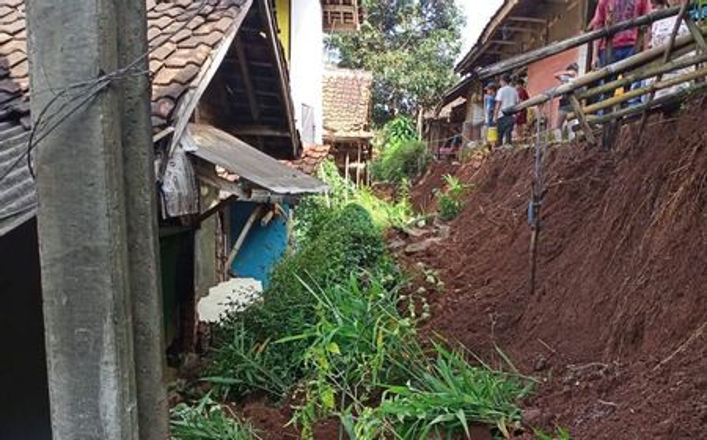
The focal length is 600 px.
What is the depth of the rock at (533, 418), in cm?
339.8
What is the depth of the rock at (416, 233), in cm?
937.5
